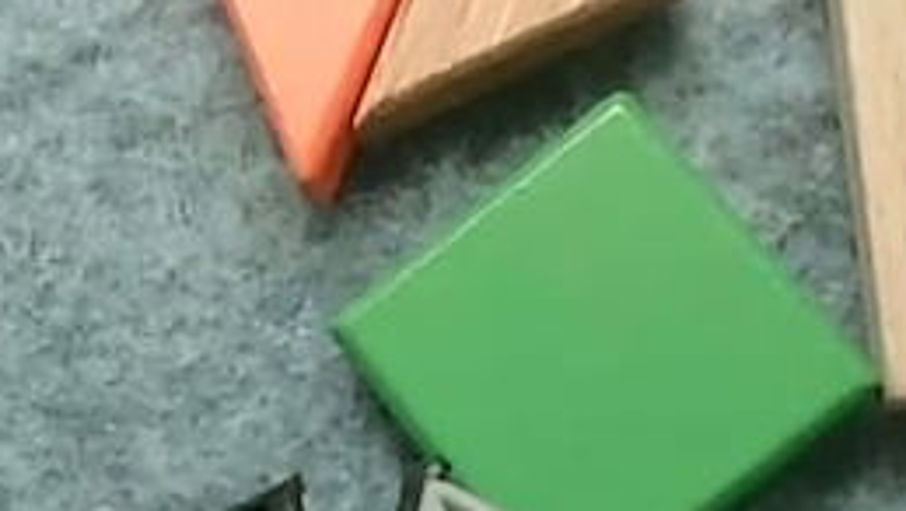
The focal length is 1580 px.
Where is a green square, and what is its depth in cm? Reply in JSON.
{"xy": [599, 351], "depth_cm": 14.0}
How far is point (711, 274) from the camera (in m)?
0.139
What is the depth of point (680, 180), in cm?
14.2
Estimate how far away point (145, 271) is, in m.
0.159
